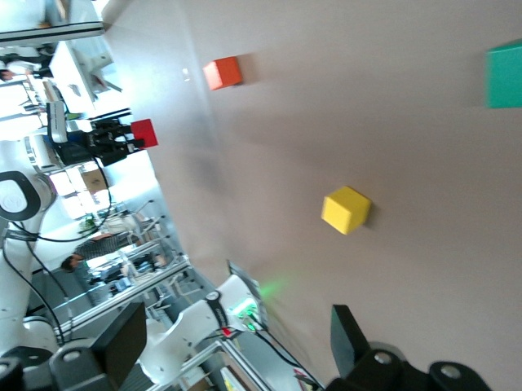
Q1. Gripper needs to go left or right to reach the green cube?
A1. right

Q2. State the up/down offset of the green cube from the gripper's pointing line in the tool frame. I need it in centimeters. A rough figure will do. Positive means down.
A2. -16

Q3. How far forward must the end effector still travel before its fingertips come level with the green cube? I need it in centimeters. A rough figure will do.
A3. 10

